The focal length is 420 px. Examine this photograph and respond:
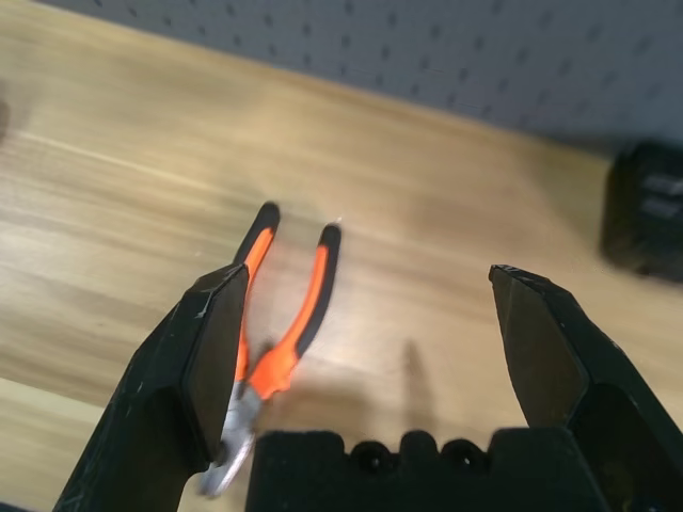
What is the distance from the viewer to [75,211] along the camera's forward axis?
25.5 centimetres

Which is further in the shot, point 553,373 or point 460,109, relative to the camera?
point 460,109

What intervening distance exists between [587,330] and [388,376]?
15.8cm

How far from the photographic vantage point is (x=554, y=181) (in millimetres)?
274

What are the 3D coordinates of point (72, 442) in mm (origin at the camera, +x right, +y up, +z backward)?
(-139, -99, -217)

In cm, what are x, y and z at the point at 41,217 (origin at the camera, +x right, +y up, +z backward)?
(-18.1, 2.2, -25.3)

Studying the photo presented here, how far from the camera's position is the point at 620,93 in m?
0.215

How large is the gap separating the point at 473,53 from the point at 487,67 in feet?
0.038

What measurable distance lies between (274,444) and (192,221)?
21.5cm

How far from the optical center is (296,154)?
0.271 meters

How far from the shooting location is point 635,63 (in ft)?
0.650

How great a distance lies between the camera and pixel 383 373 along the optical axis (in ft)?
0.768

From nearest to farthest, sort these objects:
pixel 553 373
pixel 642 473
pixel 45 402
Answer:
1. pixel 642 473
2. pixel 553 373
3. pixel 45 402

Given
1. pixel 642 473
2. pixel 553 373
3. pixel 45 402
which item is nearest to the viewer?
pixel 642 473

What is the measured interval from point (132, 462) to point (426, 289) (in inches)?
7.94

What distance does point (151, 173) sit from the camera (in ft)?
0.867

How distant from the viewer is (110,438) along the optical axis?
0.066m

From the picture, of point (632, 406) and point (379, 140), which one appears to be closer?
point (632, 406)

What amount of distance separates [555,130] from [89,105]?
299 millimetres

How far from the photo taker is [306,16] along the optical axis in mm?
227

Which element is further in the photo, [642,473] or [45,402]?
[45,402]

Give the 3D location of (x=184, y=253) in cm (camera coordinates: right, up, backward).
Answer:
(-9.1, 0.0, -24.9)

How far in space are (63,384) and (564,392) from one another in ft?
0.802
